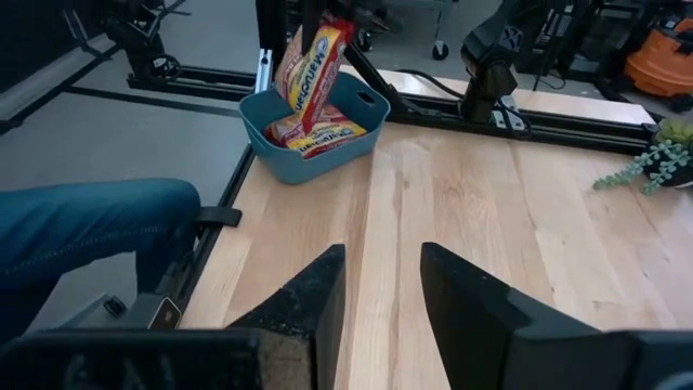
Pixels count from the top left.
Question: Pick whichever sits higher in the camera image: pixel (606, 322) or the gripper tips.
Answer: the gripper tips

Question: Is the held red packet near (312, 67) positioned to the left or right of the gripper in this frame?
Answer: left

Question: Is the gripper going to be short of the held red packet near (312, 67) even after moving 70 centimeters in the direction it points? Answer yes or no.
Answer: no

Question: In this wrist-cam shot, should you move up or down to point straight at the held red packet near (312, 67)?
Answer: up

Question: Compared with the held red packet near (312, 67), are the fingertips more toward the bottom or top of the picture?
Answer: bottom

